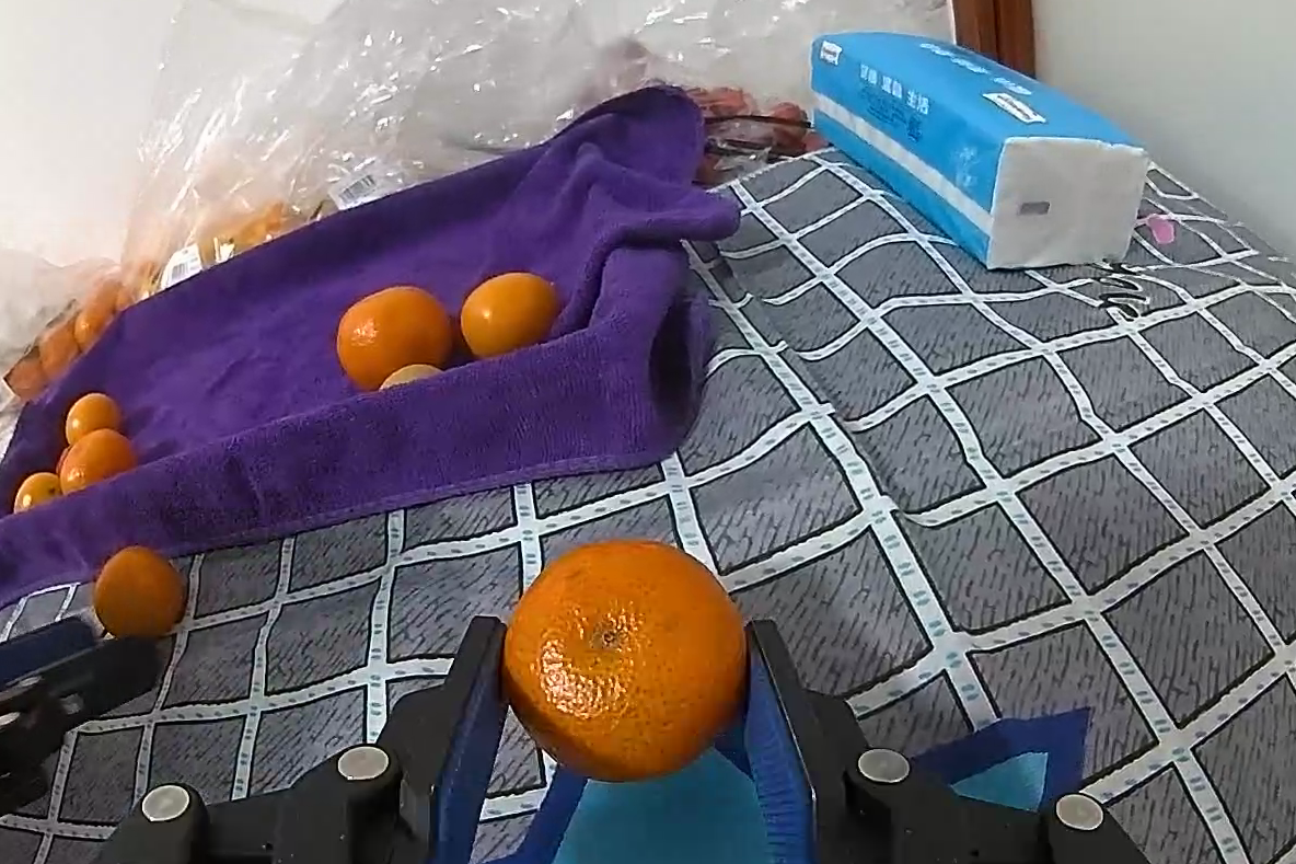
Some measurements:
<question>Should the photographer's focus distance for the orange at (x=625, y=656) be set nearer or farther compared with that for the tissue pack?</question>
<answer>nearer</answer>
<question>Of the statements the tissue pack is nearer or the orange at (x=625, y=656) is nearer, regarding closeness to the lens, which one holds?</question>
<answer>the orange is nearer</answer>
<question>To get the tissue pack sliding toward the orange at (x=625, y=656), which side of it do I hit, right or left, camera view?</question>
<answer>right</answer>
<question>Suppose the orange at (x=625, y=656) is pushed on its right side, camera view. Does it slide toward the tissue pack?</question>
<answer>no</answer>
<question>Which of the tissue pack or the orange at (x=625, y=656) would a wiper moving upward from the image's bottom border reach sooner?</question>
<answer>the orange</answer>
